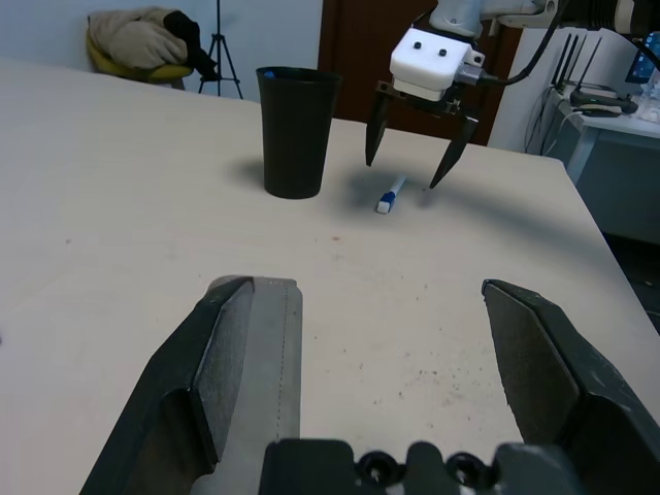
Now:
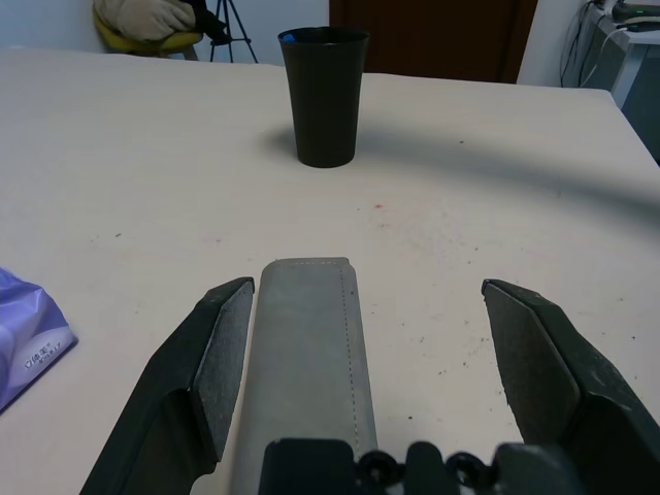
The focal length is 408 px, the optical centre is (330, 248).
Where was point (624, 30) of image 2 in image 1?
[579, 113]
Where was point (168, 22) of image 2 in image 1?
[160, 53]
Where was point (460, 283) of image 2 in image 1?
[406, 316]
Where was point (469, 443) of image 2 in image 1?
hidden
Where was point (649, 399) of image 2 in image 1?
hidden
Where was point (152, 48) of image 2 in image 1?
[140, 76]
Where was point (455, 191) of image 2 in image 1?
[412, 232]
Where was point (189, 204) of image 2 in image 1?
[148, 218]
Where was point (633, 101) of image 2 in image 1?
[588, 178]
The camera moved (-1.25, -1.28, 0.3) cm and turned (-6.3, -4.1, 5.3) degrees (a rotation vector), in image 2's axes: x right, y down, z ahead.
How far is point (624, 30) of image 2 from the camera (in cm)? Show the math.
Same point in image 1: (579, 113)
Lens distortion: small
Without the rotation = (579, 113) rotated by (6.3, 4.1, -5.3) degrees = (617, 26)
Shift in x = 617 - 624 = -7 px, too small to triangulate
Estimated depth: about 117.1 cm
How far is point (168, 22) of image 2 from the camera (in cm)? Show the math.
Same point in image 1: (160, 53)
Lens distortion: small
Without the rotation = (160, 53) rotated by (6.3, 4.1, -5.3) degrees = (165, 18)
Shift in y = 18 - 22 = -4 px, too small to triangulate
Estimated depth: about 138.1 cm
